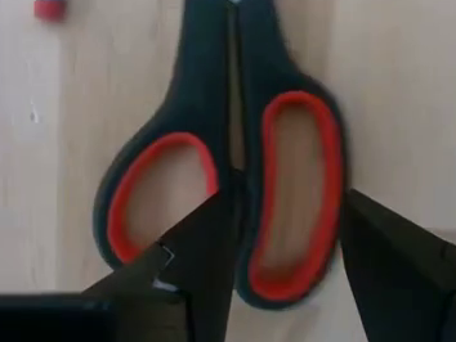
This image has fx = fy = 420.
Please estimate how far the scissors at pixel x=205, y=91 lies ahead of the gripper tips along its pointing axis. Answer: About 0.018 meters.
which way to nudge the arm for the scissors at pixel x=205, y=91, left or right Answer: Left.
